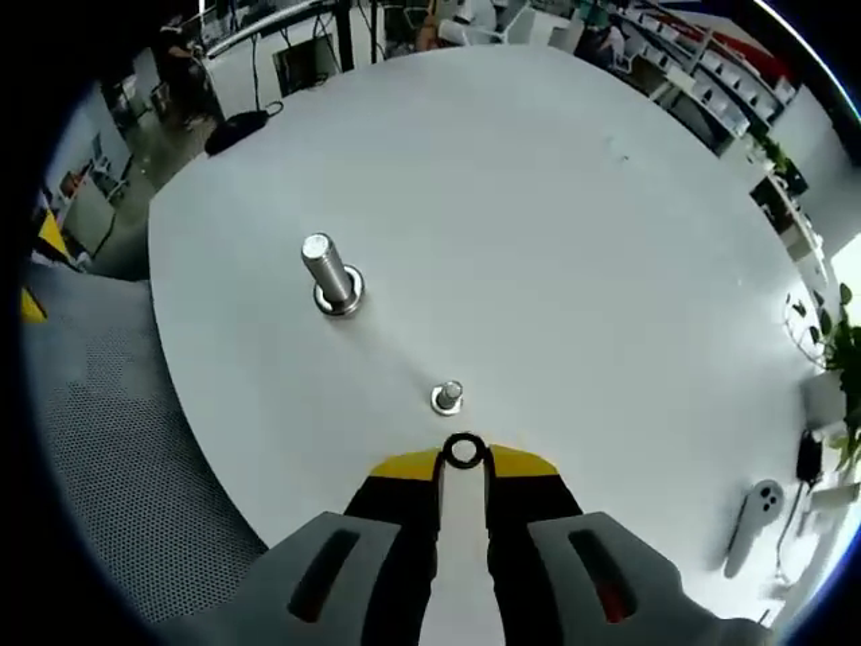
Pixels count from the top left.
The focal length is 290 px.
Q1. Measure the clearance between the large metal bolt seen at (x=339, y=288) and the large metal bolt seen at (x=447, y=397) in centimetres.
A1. 7.4

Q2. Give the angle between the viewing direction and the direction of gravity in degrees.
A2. 21

